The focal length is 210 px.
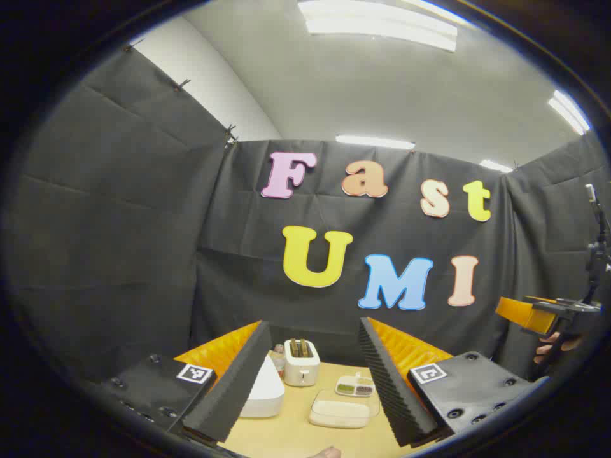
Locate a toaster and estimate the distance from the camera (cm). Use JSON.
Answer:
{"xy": [301, 362], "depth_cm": 62.8}

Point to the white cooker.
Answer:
(262, 395)

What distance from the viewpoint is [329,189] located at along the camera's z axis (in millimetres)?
1094

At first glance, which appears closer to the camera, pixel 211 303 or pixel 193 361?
pixel 193 361

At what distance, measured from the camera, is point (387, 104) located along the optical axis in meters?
1.988

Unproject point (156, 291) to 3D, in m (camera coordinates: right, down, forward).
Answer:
(-0.786, 0.358, 0.803)

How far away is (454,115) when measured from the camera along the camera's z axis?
1.674 metres

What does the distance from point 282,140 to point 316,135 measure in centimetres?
208.4

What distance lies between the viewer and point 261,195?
1.156 metres

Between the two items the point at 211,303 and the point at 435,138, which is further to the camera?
the point at 435,138

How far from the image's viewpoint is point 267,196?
1.150 metres

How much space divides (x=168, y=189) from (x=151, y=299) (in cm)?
66.1

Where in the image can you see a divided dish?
(355,386)

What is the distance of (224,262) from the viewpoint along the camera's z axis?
3.552ft

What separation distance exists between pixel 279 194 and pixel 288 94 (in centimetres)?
208.2

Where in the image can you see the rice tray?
[340,413]

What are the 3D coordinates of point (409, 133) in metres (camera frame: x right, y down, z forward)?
(1.503, -1.608, 2.397)

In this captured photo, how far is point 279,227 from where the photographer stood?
42.92 inches

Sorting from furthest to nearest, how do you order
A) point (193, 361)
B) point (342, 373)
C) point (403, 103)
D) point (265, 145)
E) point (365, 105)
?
point (365, 105), point (403, 103), point (265, 145), point (342, 373), point (193, 361)

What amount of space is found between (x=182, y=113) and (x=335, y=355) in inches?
70.70

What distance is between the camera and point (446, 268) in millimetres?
855
